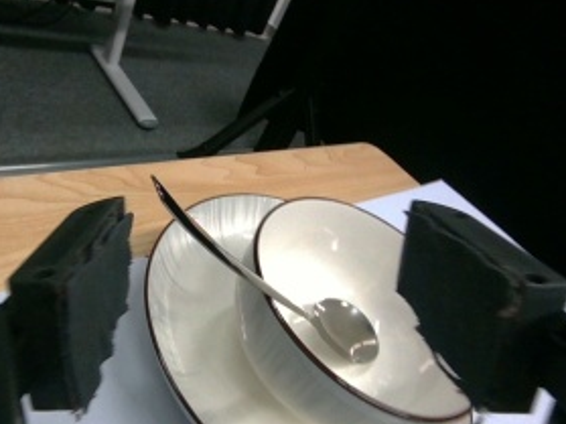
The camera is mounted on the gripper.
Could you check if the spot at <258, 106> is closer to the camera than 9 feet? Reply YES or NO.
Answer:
YES
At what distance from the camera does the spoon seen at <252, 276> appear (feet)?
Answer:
0.6
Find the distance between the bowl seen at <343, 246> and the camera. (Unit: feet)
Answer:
0.8
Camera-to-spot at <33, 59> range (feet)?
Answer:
4.8
